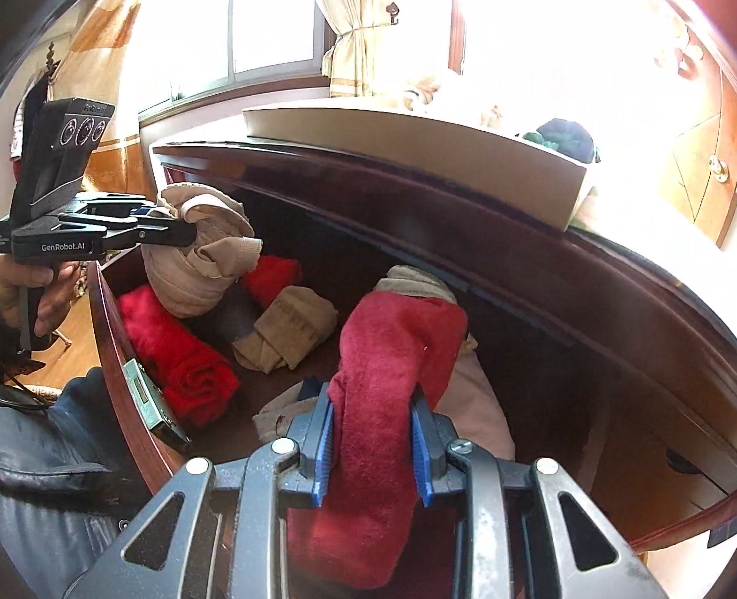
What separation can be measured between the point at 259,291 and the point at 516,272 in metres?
0.22

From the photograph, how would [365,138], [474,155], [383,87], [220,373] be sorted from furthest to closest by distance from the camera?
[383,87] → [220,373] → [365,138] → [474,155]

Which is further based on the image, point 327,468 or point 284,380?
point 284,380

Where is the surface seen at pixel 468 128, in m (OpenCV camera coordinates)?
(0.041, -0.071, 0.099)

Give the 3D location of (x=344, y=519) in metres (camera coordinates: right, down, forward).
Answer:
(-0.009, 0.079, 0.082)

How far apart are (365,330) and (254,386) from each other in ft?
0.47

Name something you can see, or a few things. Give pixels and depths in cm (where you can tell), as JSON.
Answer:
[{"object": "bright red roll", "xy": [177, 355], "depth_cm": 18.5}, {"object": "open dark wooden drawer", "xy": [116, 332]}, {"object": "dark red garment", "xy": [389, 369], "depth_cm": 10.7}]

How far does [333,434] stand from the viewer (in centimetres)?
9.4

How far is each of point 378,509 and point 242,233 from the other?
0.20 meters

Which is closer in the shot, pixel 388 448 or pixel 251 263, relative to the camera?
pixel 388 448

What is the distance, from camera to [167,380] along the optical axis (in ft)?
0.57

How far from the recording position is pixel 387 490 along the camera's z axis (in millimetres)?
84

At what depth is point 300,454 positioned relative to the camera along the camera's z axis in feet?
0.24

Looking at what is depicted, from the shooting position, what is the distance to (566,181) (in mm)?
81

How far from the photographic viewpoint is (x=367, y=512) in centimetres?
8.2

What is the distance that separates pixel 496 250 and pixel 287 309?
172mm

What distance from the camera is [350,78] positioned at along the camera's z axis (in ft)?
2.98

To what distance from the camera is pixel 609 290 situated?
9.0cm
